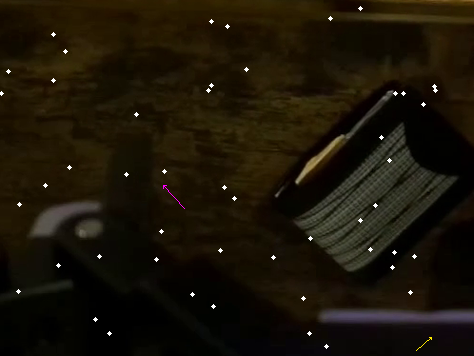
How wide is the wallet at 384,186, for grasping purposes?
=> Approximately 11.4 cm.
